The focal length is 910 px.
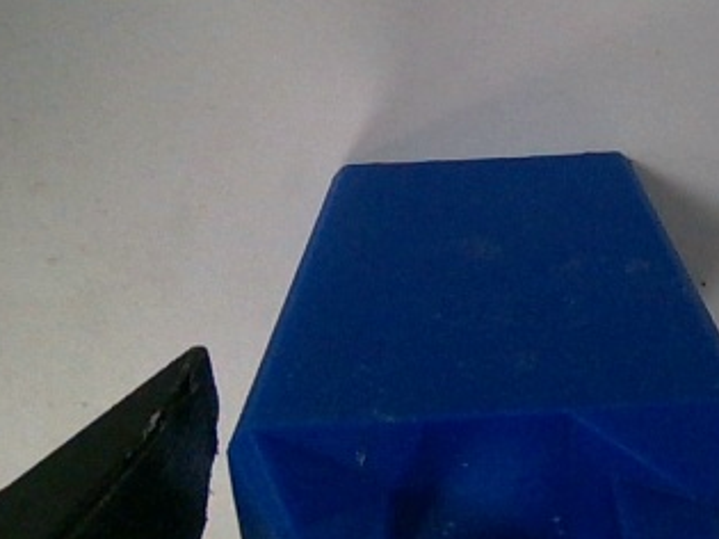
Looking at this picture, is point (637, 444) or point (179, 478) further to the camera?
point (179, 478)

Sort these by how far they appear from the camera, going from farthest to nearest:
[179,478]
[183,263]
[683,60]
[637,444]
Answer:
[183,263], [683,60], [179,478], [637,444]

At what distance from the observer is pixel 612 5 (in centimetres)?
12.1

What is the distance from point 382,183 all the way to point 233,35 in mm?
30

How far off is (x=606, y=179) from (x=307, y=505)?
0.211ft

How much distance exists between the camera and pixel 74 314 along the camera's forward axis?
149 millimetres

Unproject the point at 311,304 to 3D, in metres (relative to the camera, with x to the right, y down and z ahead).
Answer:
(-0.005, 0.003, 0.095)

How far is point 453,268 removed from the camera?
0.098m

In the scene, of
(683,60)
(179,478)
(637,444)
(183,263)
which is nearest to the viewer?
(637,444)

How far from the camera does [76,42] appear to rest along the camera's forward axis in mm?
131

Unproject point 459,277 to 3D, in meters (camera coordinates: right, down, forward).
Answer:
(0.011, 0.001, 0.095)

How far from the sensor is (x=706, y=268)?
13.6cm

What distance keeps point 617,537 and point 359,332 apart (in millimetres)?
30

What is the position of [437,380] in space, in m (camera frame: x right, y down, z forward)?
(0.007, 0.009, 0.078)

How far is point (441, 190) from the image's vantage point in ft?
0.393

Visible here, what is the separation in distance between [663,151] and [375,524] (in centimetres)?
7.9

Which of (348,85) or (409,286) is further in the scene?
(348,85)

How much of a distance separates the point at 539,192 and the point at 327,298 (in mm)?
35

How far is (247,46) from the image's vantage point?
0.423ft

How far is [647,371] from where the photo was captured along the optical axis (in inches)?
2.96

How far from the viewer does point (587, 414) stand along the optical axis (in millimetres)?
71

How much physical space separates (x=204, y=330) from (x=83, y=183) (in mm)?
28

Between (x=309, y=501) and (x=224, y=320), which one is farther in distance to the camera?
(x=224, y=320)
